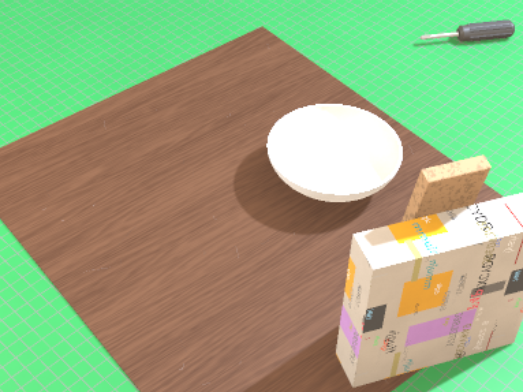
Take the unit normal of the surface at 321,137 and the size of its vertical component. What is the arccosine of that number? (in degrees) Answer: 40
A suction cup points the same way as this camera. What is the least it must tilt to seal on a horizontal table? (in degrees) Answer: 45
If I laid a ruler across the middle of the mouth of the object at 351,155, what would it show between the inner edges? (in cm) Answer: 11.3
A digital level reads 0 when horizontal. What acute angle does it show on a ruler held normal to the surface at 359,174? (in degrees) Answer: 90
